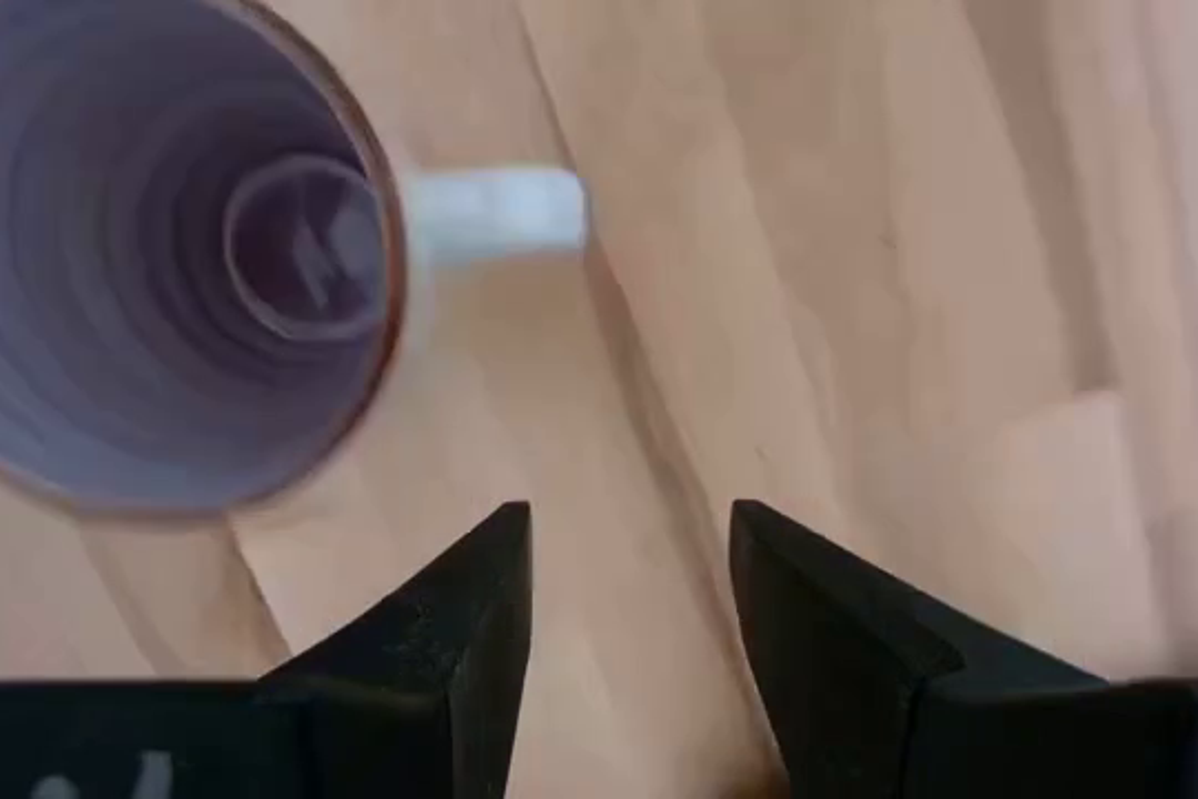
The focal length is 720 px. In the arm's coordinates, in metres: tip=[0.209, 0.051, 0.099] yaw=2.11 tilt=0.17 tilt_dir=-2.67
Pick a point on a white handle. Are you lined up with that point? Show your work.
White handle: pixel (500, 211)
Going straight down, the gripper lands at: (601, 395)
Error right in the image ≈ -0.030 m
Error up in the image ≈ 0.054 m
Image right, in the arm's axes = (cos(yaw), sin(yaw)) = (cos(2.11), sin(2.11)) = (-0.513, 0.858)
Image up, in the arm's axes = (-sin(yaw), cos(yaw)) = (-0.858, -0.513)
Move = error right · image right + error up · image up = -0.030 · (-0.513, 0.858) + 0.054 · (-0.858, -0.513) = (-0.031, -0.053) m
Goal = tip + move = (0.209, 0.051) + (-0.031, -0.053) = (0.178, -0.002) m
Distance to move = √((-0.031)² + (-0.053)²) = 0.061 m
Lined up (within 0.02 m)? 0.061 ≥ 0.02, so no
